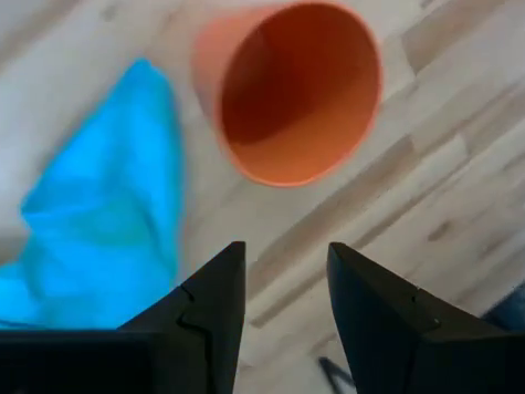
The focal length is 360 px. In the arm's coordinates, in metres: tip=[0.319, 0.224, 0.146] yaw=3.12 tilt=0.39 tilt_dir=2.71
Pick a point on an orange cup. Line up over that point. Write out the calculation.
Orange cup: at (285, 63)
Going straight down, the gripper lands at: (192, 118)
Gap right in the image ≈ 0.056 m
Gap up in the image ≈ 0.035 m
Image right, in the arm's axes = (cos(yaw), sin(yaw)) = (cos(3.12), sin(3.12)) = (-1.000, 0.022)
Image up, in the arm's axes = (-sin(yaw), cos(yaw)) = (-0.022, -1.000)
Move = gap right * image right + gap up * image up = 0.056 * (-1.000, 0.022) + 0.035 * (-0.022, -1.000) = (-0.057, -0.034) m
Target = tip + move = (0.319, 0.224) + (-0.057, -0.034) = (0.262, 0.190) m
Distance to move = sqrt((-0.057)^2 + (-0.034)^2) = 0.066 m
Lined up before the move (within 0.02 m)? 0.066 >= 0.02, so no
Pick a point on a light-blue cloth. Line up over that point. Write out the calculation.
Light-blue cloth: at (92, 272)
Going straight down, the gripper lands at: (192, 118)
Gap right in the image ≈ -0.077 m
Gap up in the image ≈ -0.076 m
Image right, in the arm's axes = (cos(yaw), sin(yaw)) = (cos(3.12), sin(3.12)) = (-1.000, 0.022)
Image up, in the arm's axes = (-sin(yaw), cos(yaw)) = (-0.022, -1.000)
Move = gap right * image right + gap up * image up = -0.077 * (-1.000, 0.022) + (-0.076) * (-0.022, -1.000) = (0.079, 0.074) m
Target = tip + move = (0.319, 0.224) + (0.079, 0.074) = (0.398, 0.298) m
Distance to move = sqrt(0.079^2 + 0.074^2) = 0.108 m
Lined up before the move (within 0.02 m)? 0.108 >= 0.02, so no
